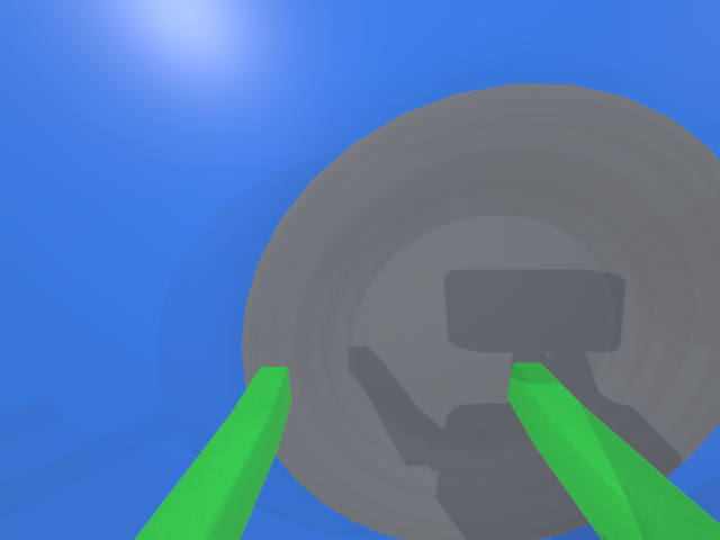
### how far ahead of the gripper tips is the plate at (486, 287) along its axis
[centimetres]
It's 5.8 centimetres.

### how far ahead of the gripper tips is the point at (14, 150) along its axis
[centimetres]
It's 6.2 centimetres.

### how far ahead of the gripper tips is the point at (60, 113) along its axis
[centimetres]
It's 6.3 centimetres.

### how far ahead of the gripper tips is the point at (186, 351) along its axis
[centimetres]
It's 5.8 centimetres.

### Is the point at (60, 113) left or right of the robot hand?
Left, that's it.

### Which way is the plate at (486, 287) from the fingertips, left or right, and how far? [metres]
0.046 metres to the right, more or less.

